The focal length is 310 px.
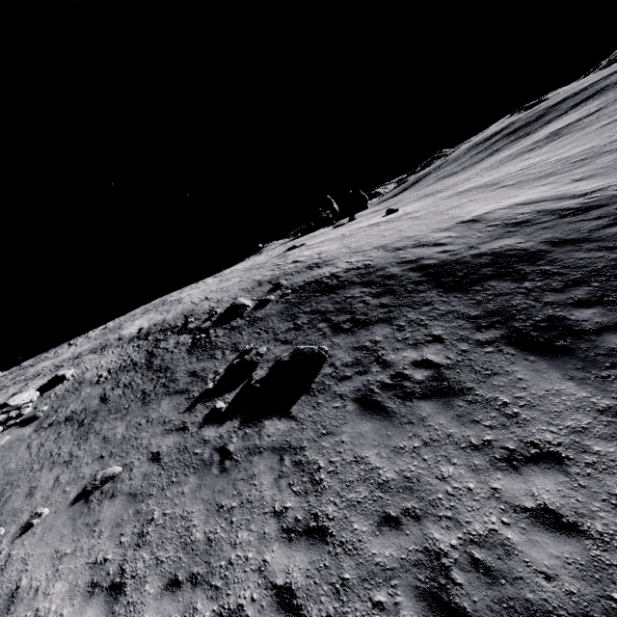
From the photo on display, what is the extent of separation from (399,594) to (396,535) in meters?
0.76

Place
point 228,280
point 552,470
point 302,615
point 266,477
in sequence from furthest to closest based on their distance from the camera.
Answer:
1. point 228,280
2. point 266,477
3. point 552,470
4. point 302,615

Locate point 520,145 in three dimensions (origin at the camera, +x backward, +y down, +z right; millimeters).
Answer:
(-51250, -27146, 35154)

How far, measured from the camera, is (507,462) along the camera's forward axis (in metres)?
5.33

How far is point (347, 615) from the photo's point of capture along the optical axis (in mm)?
4395

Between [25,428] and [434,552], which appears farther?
[25,428]

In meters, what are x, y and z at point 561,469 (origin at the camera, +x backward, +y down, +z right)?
(-4.90, 2.56, 4.02)

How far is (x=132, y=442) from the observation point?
33.1 feet

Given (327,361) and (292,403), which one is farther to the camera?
(327,361)

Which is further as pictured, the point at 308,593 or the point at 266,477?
the point at 266,477

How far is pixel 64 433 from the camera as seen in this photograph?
1202 cm

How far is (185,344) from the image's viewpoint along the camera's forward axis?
52.9ft

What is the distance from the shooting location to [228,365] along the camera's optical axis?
41.0ft

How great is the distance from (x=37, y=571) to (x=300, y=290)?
44.4 ft

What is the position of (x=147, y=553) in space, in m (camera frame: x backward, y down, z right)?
(-6.46, 5.14, -3.38)

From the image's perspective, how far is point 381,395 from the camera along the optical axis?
313 inches

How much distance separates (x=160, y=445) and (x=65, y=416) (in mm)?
6953

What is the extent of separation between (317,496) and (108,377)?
45.7ft

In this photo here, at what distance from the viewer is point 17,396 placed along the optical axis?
15.4 metres

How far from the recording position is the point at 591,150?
68.9 ft

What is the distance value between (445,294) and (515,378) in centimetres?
479

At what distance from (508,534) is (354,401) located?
413 cm

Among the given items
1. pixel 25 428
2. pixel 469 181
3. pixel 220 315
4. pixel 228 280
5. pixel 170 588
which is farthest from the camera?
pixel 469 181
